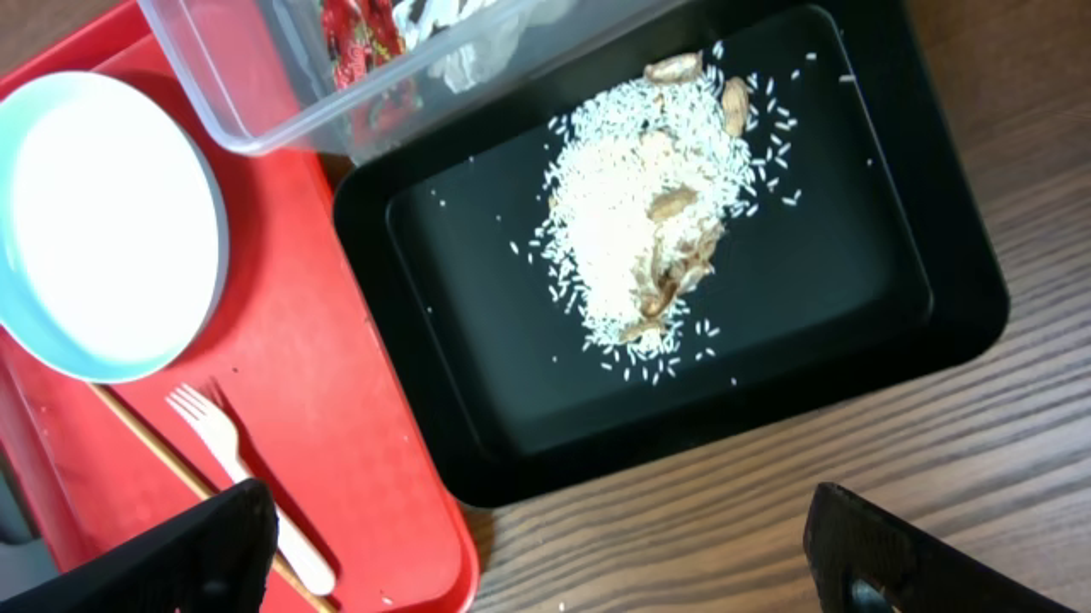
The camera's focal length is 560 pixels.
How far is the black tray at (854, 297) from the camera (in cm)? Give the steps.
Real span: about 27.0 cm
Edges: (386, 343), (946, 138)
Span in the image = sqrt((946 - 386)^2 + (343 - 138)^2) = 596 px
Depth = focal length * real span / span in the image = 560 * 27.0 / 596 = 25.4 cm
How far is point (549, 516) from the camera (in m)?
0.32
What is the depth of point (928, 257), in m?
0.26
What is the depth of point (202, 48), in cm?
22.6
